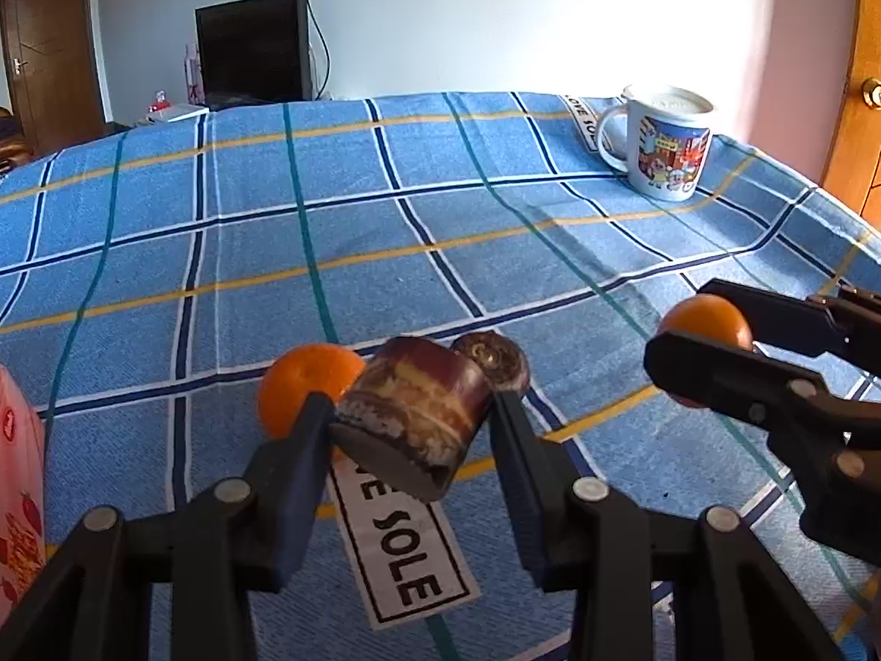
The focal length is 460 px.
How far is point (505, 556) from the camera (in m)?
0.14
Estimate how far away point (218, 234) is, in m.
0.30
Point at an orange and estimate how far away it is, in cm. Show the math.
Location: (327, 368)
Edge pixels: (258, 413), (350, 350)
Apparent size = sqrt((350 - 258)**2 + (413 - 350)**2) = 112 px
Real size ~ 4.2 cm
Depth = focal length * real size / apparent size = 460 * 4.2 / 112 = 17.2 cm
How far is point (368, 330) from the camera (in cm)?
23.2
